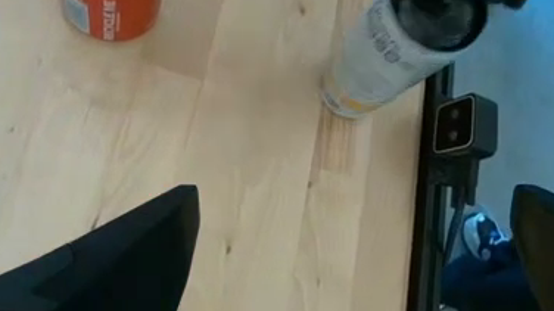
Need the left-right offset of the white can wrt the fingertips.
right 35 mm
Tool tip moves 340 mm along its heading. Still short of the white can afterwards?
no
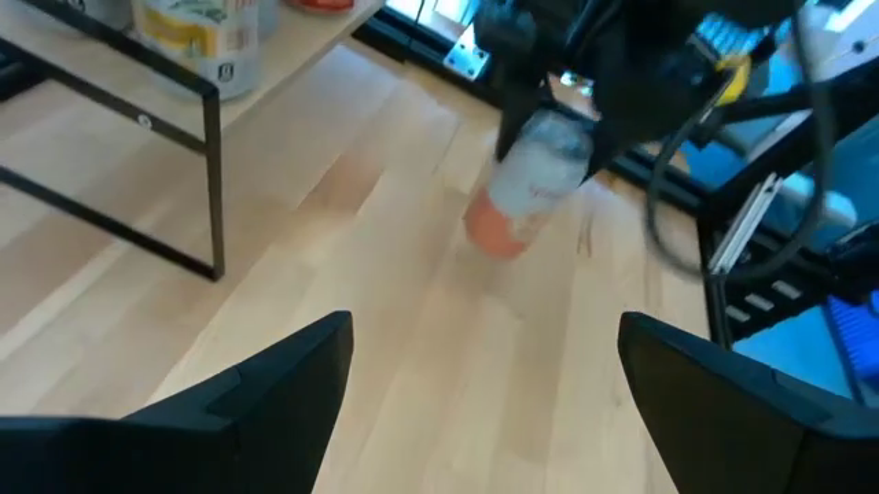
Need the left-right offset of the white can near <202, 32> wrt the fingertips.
left 124 mm
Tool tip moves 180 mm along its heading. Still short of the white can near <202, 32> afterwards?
no
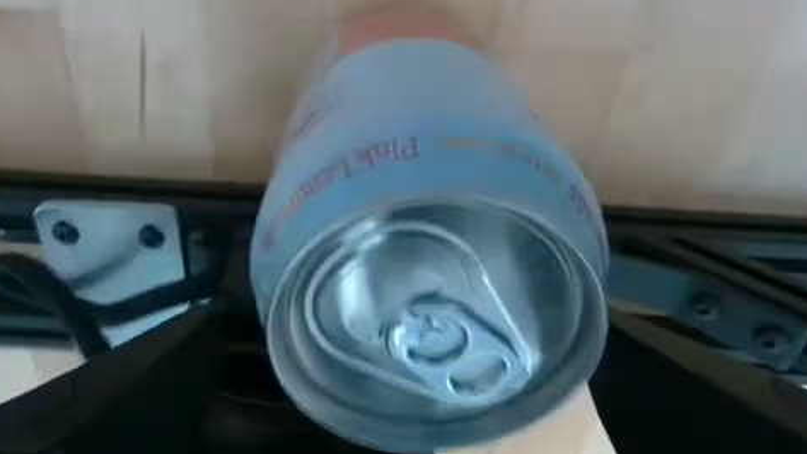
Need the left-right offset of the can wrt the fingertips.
right 3 mm
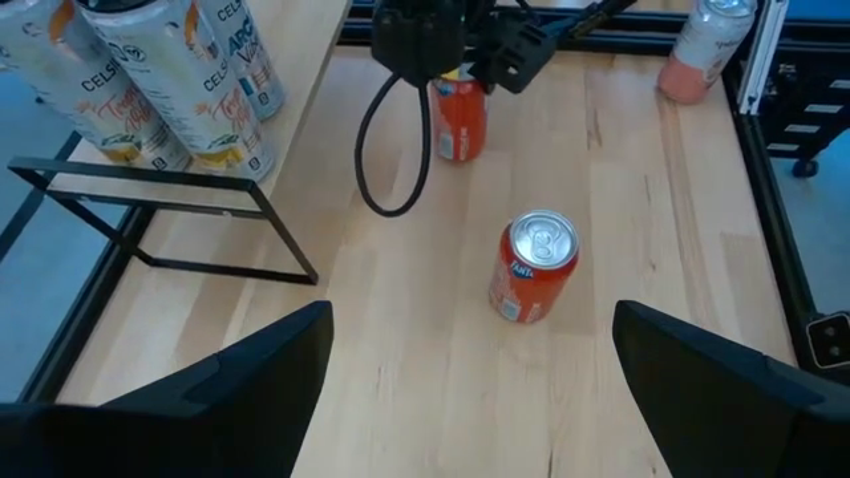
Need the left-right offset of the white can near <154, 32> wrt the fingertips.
left 158 mm
